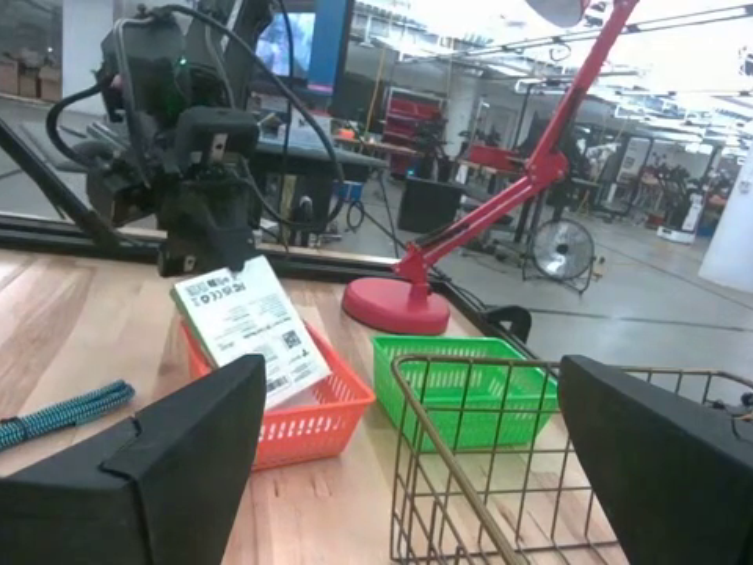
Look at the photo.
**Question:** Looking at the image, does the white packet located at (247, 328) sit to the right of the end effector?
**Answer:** Nope.

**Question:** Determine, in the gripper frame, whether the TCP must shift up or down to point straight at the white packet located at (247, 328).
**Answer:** Down.

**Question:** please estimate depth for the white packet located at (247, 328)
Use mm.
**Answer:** About 397 mm.

